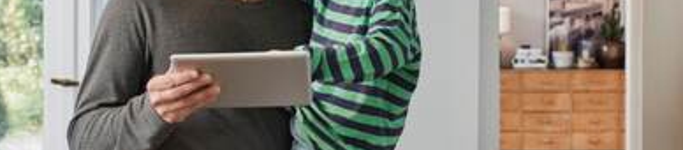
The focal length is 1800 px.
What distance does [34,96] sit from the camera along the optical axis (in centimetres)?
511

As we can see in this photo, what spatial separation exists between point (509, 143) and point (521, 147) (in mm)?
110

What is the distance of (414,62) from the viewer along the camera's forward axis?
2383 mm

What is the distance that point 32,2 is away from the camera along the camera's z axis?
16.7 feet

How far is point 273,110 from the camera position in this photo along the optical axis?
2.34 m

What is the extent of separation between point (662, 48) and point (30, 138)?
372 cm

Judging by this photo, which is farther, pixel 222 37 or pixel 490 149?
pixel 490 149

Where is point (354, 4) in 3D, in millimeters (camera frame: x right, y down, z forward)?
(17, -92, 2359)

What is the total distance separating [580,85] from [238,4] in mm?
9734

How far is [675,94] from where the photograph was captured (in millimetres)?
8072

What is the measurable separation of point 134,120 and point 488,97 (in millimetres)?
3181

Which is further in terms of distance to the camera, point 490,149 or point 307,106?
point 490,149

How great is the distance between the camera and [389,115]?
7.77 feet

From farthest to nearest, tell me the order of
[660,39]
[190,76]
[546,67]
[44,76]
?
[546,67] > [660,39] > [44,76] > [190,76]

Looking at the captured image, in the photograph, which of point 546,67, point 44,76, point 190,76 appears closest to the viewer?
point 190,76

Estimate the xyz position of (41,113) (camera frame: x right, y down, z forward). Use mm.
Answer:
(-846, 109, 5108)

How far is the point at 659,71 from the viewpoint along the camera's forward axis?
26.4 ft

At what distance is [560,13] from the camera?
41.1 ft

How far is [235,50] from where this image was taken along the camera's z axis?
2.28 meters

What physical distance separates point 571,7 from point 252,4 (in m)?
10.4

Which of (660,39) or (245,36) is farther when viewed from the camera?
(660,39)

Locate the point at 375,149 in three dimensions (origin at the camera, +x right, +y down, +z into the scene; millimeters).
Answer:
(45, 97, 2363)

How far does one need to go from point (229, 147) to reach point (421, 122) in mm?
2802
